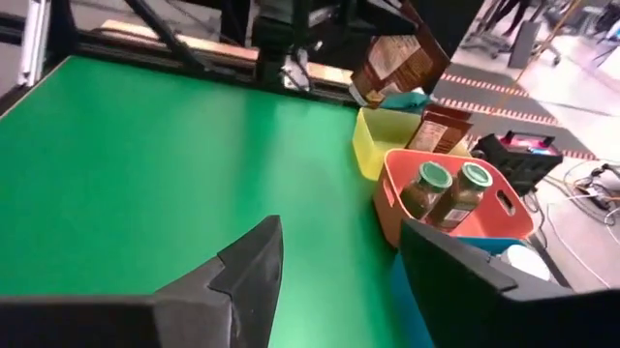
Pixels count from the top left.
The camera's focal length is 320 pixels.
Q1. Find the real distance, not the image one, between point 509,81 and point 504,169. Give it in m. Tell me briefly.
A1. Just about 2.67 m.

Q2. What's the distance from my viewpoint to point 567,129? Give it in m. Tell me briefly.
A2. About 3.23 m.

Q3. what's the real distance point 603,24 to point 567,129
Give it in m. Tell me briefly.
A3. Looks like 3.17 m.

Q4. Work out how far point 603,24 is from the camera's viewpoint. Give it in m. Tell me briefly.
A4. I'd say 4.90 m.

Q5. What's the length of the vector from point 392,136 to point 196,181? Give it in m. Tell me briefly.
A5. Roughly 0.37 m in a straight line.

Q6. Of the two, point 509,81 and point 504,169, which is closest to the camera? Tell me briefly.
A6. Looks like point 504,169.

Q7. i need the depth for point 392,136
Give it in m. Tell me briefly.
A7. Estimated at 0.61 m.

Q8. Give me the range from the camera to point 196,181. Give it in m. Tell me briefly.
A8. 0.43 m from the camera.

